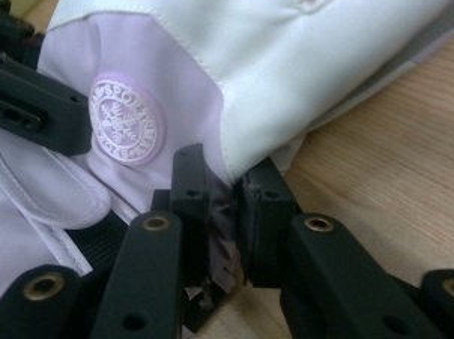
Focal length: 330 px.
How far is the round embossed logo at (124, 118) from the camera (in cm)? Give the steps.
Real size ≈ 2.7 cm
Edge pixels: (110, 75), (139, 162)
Apparent size = √((139 - 110)² + (162 - 75)²) = 92 px
Depth = focal length × real size / apparent size = 330 × 2.7 / 92 = 9.7 cm
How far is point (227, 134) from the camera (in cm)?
8.8
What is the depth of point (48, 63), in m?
0.116
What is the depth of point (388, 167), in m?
0.116
